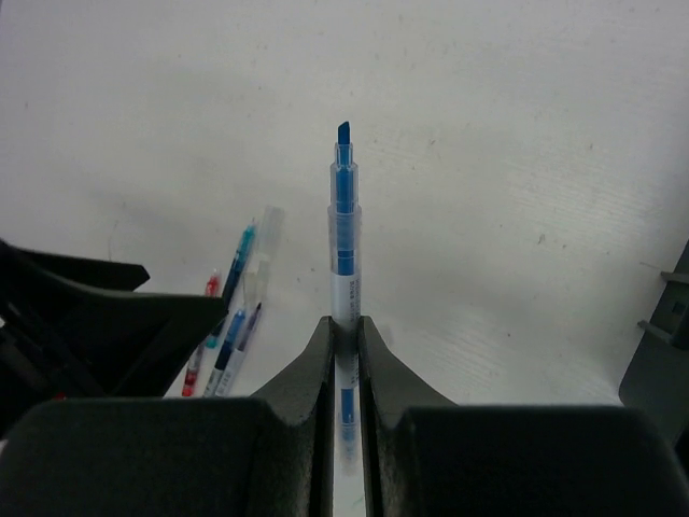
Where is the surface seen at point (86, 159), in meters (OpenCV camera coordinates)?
(-0.279, -0.110, 0.438)

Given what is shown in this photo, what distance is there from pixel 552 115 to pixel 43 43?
0.524 metres

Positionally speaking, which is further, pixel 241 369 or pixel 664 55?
pixel 241 369

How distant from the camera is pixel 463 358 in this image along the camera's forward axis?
0.983 ft

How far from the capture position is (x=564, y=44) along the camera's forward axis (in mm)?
272

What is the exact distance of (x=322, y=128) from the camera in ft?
1.105

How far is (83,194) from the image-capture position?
440 millimetres

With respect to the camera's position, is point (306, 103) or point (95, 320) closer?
point (95, 320)

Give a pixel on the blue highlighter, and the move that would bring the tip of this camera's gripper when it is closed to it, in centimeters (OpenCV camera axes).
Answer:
(345, 215), offset (-0.1, -3.2, -2.6)

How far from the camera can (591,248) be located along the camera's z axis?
0.881ft

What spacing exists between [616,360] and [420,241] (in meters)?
0.147

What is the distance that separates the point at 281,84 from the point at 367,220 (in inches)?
5.42

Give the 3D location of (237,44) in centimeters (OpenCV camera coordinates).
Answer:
(-10.1, -19.2, 36.5)

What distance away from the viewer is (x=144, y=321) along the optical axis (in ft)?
0.630

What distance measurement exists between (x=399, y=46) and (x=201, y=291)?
26.3 centimetres

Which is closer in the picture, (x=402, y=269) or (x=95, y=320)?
(x=95, y=320)

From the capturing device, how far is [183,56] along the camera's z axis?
1.271 feet

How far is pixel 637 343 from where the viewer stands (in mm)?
260
